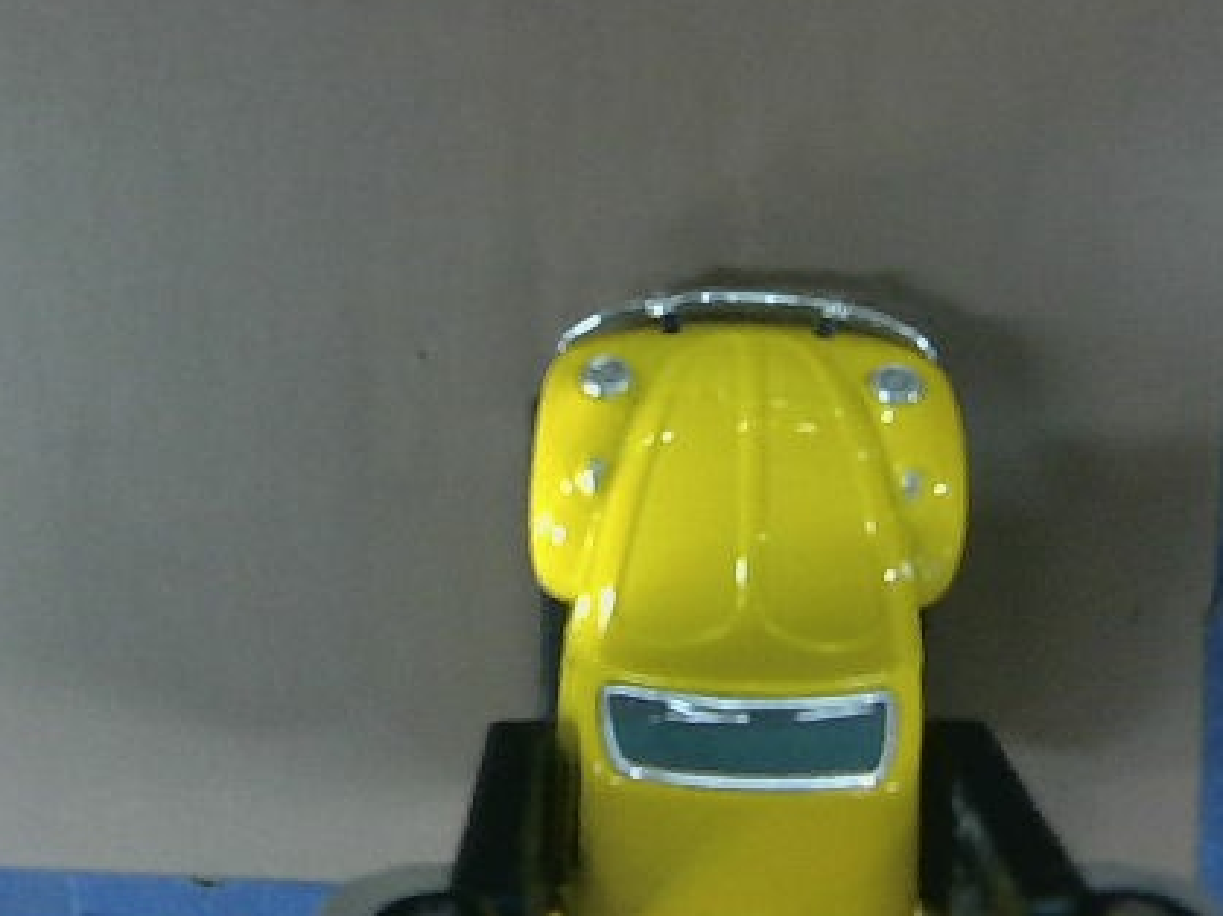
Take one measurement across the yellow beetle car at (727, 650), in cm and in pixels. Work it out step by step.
True span ≈ 3.5 cm
Endpoints: (561, 650), (920, 650)
Span in the image = 920 - 561 = 359 px
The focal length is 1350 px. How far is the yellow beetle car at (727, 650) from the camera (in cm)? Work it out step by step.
Depth = focal length · true span / span in the image = 1350 · 3.5 / 359 = 13.2 cm
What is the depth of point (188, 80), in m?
0.161
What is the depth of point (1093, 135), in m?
0.159
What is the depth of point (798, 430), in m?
0.136
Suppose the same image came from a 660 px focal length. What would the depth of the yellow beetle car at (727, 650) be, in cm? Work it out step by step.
Depth = focal length · true span / span in the image = 660 · 3.5 / 359 = 6.4 cm
